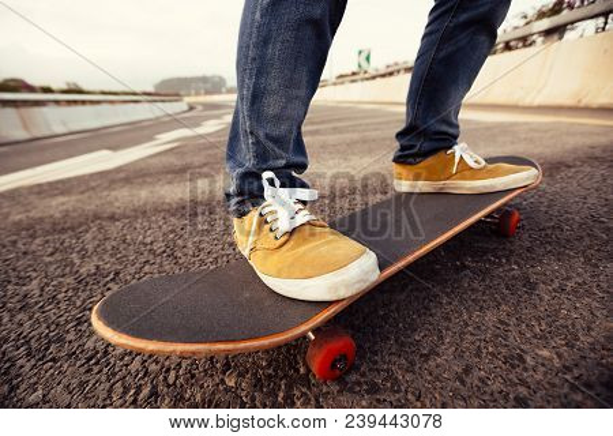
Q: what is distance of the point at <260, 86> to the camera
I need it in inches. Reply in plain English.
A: Along the camera's viewing axis, the point at <260, 86> is 20.5 inches out.
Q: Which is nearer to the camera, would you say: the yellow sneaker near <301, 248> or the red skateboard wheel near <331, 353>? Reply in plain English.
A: In this photo, of the yellow sneaker near <301, 248> and the red skateboard wheel near <331, 353>, the one closer to the camera is the red skateboard wheel.
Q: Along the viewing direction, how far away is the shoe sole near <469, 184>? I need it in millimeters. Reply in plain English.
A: From the viewpoint of this photo, the shoe sole near <469, 184> is 796 millimeters away.
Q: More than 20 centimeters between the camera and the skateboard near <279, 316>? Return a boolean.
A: true
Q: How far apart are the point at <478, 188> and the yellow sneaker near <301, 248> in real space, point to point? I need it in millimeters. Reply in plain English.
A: A string stretched from the point at <478, 188> to the yellow sneaker near <301, 248> would measure 437 millimeters.
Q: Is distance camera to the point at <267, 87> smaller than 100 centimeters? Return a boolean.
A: true
